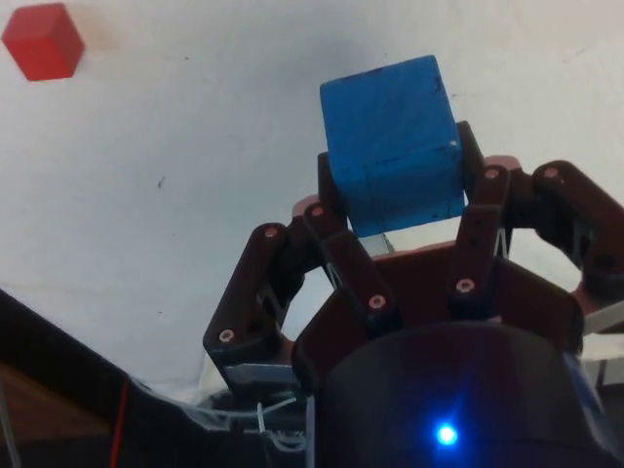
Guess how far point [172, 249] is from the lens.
52.9 centimeters
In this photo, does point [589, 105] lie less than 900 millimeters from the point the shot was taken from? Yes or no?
Yes
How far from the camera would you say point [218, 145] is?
42.2 centimeters
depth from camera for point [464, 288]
13.6 centimeters
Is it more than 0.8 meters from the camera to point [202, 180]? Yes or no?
No
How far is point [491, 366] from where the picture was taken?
11.2 centimeters
